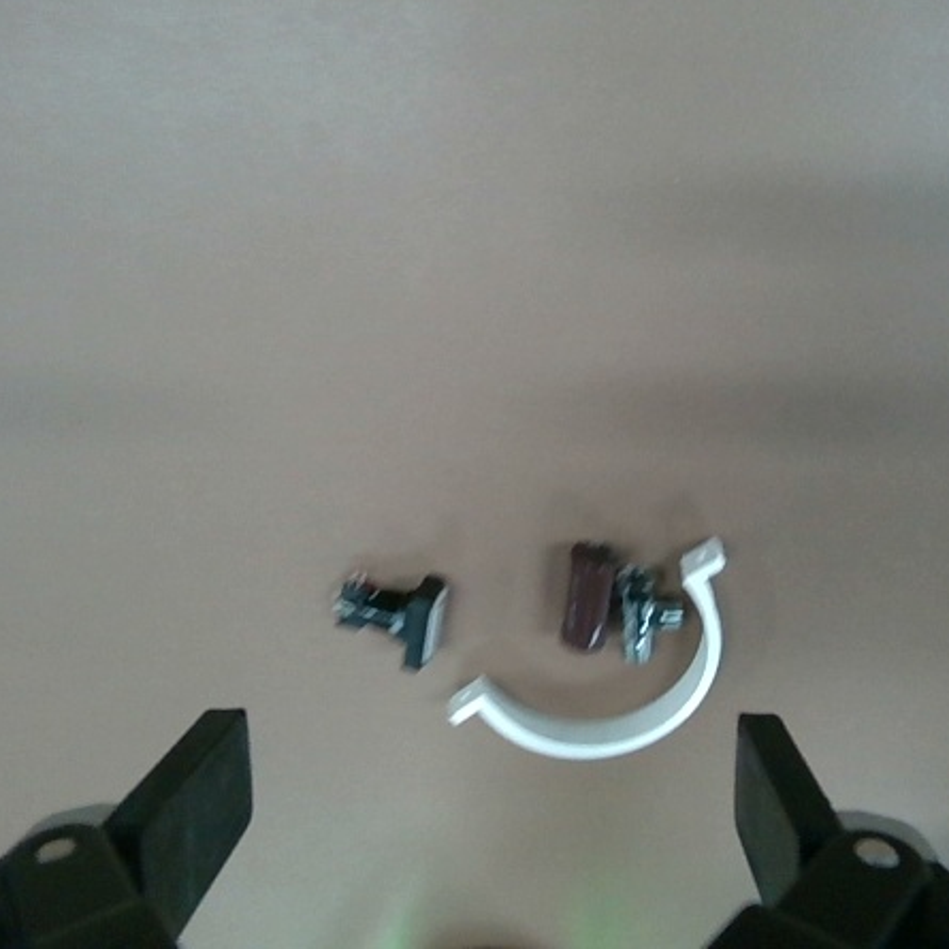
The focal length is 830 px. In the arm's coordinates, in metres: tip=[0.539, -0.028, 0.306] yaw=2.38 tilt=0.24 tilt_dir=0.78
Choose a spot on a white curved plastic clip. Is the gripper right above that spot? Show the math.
White curved plastic clip: pixel (544, 734)
Spot straight below the gripper: (528, 374)
Gap right in the picture ~ 0.006 m
Gap up in the picture ~ -0.239 m
Picture right, in the arm's axes = (cos(yaw), sin(yaw)) = (cos(2.38), sin(2.38)) = (-0.724, 0.690)
Picture up, in the arm's axes = (-sin(yaw), cos(yaw)) = (-0.690, -0.724)
Move = gap right * picture right + gap up * picture up = 0.006 * (-0.724, 0.690) + (-0.239) * (-0.690, -0.724) = (0.161, 0.177) m
Goal = tip + move = (0.539, -0.028) + (0.161, 0.177) = (0.700, 0.149) m
Distance to move = sqrt(0.161**2 + 0.177**2) = 0.239 m
Lined up (within 0.02 m)? 0.239 >= 0.02, so no
